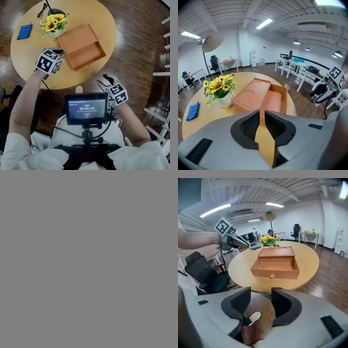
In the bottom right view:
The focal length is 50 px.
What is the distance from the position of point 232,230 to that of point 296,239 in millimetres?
4086

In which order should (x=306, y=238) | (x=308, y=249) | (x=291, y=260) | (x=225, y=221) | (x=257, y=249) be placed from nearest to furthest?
(x=225, y=221)
(x=291, y=260)
(x=308, y=249)
(x=257, y=249)
(x=306, y=238)

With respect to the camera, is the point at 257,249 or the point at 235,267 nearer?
the point at 235,267

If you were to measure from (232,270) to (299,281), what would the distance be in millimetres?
457

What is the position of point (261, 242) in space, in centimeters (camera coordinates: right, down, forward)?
(-1.3, -21.3, 51.1)

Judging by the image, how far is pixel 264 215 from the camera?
44.8cm

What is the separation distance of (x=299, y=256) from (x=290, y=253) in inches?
5.32

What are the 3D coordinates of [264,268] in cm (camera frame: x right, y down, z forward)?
(0.9, 3.2, 32.0)

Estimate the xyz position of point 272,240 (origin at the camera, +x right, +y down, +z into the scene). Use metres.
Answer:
(0.091, -0.209, 0.459)

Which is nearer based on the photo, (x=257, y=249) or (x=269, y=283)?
(x=269, y=283)

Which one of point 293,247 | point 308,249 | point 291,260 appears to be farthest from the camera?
point 293,247

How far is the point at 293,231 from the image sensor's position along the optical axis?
2.76m

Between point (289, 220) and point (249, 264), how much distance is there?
13.828 ft

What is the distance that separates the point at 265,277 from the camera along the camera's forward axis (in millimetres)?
263

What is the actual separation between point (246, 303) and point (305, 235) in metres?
3.98

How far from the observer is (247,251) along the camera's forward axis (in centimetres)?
72.6

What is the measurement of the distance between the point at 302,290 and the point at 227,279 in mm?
1327

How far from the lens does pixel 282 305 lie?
67 mm

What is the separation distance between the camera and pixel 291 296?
0.206 ft

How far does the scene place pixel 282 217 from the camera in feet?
9.56

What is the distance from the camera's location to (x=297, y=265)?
211 mm

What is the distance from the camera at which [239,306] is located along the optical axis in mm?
66

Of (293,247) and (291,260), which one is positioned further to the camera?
(293,247)
